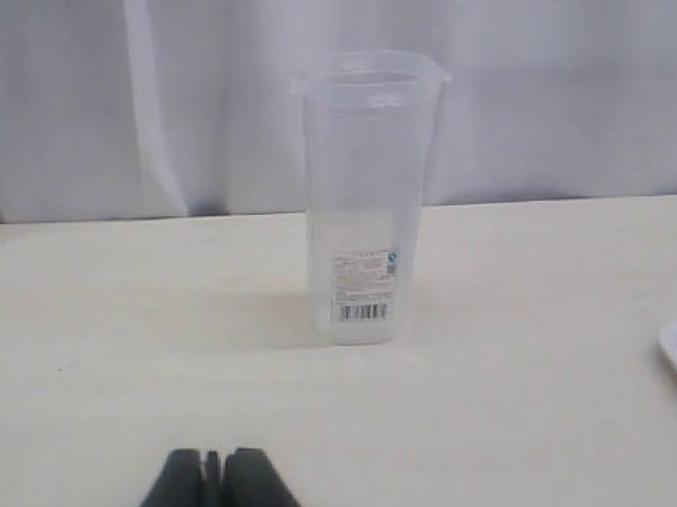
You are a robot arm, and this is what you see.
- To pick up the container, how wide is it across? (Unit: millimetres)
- Approx. 70mm.
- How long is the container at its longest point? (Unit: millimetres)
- Approx. 185mm.
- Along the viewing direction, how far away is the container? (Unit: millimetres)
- Approx. 440mm.
